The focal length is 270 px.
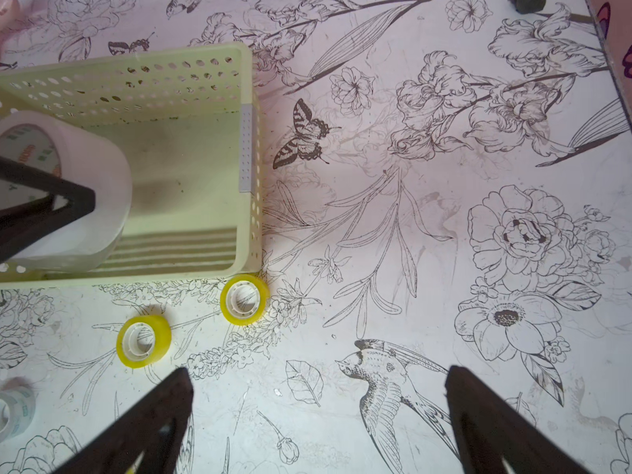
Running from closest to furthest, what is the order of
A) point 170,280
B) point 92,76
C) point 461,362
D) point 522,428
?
point 522,428 < point 170,280 < point 461,362 < point 92,76

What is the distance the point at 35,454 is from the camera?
11.18 inches

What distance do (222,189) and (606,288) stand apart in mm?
412

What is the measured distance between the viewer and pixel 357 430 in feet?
0.846

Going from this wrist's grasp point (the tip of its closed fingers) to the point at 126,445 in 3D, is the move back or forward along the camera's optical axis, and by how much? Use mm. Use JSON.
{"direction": "back", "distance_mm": 28}

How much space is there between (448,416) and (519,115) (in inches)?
12.22

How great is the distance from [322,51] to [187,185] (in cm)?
23.3

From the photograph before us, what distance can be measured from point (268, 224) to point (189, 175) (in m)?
0.115

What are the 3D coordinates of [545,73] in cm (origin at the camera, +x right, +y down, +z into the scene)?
(26.9, -17.9, 30.5)

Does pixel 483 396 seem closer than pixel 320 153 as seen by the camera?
Yes

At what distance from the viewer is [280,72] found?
341 mm

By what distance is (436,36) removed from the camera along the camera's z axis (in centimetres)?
32.9

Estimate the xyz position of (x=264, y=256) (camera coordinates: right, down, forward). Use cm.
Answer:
(-5.8, 2.0, 29.9)

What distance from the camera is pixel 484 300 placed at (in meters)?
0.268

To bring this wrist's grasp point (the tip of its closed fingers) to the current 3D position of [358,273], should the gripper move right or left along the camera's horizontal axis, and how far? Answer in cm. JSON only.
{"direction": "right", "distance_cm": 4.3}

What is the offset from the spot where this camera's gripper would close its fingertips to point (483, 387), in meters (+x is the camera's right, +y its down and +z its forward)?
(0.049, -0.007, -0.016)

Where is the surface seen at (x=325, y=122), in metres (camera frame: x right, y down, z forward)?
(0.012, -0.129, 0.321)

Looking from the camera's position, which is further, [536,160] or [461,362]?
[536,160]

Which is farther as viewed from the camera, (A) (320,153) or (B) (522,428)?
(A) (320,153)

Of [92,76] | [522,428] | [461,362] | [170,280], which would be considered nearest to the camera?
[522,428]

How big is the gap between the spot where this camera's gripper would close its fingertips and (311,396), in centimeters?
19.8

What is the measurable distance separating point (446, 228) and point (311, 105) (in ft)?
0.689

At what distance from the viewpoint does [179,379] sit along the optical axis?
9.1cm

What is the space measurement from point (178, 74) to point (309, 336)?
29.3 centimetres

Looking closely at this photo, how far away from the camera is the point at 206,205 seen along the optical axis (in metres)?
0.314

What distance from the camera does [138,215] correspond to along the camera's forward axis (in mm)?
320

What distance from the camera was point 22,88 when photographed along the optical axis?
0.291m
